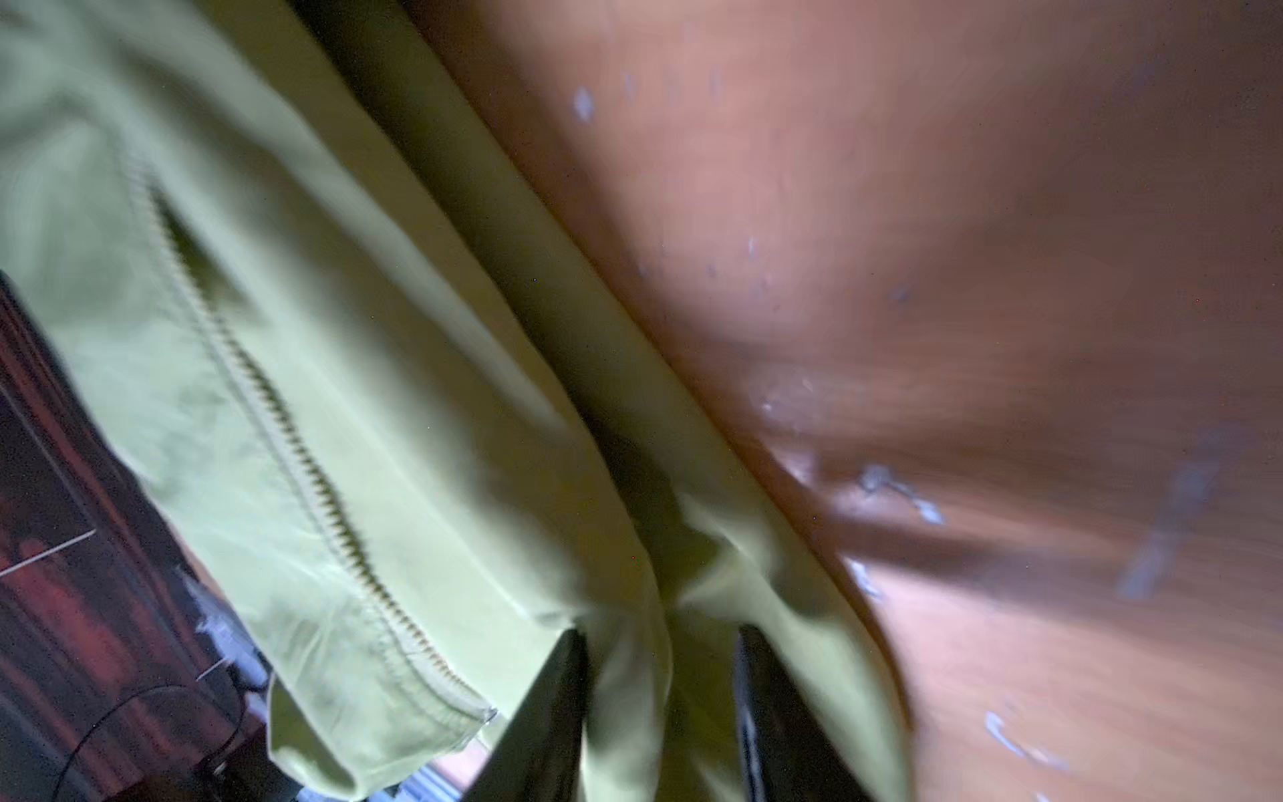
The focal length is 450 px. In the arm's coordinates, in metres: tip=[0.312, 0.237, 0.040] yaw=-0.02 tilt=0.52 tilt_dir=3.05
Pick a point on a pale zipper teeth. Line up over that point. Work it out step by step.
Pale zipper teeth: pixel (291, 452)
Going straight down, the gripper lands at: (649, 652)
Error right in the image ≈ -0.102 m
Error up in the image ≈ 0.023 m
Image right, in the arm's axes = (cos(yaw), sin(yaw)) = (cos(-0.02), sin(-0.02)) = (1.000, -0.020)
Image up, in the arm's axes = (-sin(yaw), cos(yaw)) = (0.020, 1.000)
Move = error right · image right + error up · image up = -0.102 · (1.000, -0.020) + 0.023 · (0.020, 1.000) = (-0.102, 0.025) m
Target = tip + move = (0.312, 0.237) + (-0.102, 0.025) = (0.210, 0.262) m
Length of the move = √((-0.102)² + 0.025²) = 0.105 m
Already lined up (within 0.02 m)? 0.105 ≥ 0.02, so no
